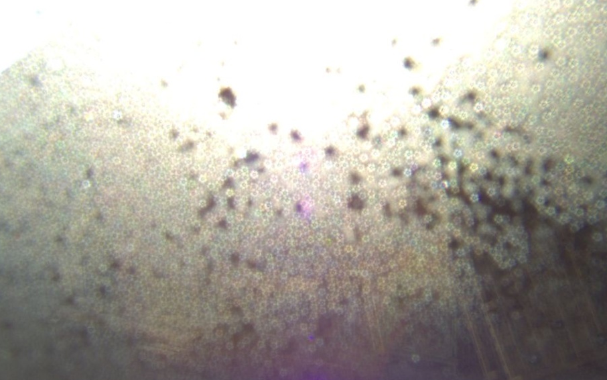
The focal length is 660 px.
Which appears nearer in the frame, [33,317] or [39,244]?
[33,317]

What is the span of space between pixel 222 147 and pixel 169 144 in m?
2.71

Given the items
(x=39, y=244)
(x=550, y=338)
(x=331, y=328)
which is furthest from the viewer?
(x=39, y=244)

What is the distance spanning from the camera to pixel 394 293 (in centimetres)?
759

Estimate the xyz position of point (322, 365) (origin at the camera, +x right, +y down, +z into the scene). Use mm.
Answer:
(202, 1787, 6831)

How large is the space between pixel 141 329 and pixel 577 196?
8.53 meters

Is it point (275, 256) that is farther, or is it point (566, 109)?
point (566, 109)

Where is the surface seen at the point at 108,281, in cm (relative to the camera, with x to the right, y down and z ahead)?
(-459, 207, 1535)

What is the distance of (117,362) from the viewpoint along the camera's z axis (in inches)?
291

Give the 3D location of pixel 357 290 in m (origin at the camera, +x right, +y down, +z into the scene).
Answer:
(0.75, 1.34, 9.08)

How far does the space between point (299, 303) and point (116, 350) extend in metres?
3.30

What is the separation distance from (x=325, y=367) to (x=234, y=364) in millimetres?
1081

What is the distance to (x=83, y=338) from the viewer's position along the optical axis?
30.3 ft

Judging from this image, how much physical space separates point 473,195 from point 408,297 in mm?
3489

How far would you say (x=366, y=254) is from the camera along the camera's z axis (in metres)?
7.66

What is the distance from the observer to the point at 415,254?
7.50m

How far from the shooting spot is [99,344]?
8.60m

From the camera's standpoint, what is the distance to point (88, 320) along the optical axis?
9.36 m

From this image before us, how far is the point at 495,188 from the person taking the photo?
34.4 ft

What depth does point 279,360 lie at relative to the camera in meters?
7.22

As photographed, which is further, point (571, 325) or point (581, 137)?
point (581, 137)

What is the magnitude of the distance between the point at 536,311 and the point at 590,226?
5631mm

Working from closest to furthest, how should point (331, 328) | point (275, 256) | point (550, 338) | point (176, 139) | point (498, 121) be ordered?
point (550, 338)
point (331, 328)
point (275, 256)
point (498, 121)
point (176, 139)
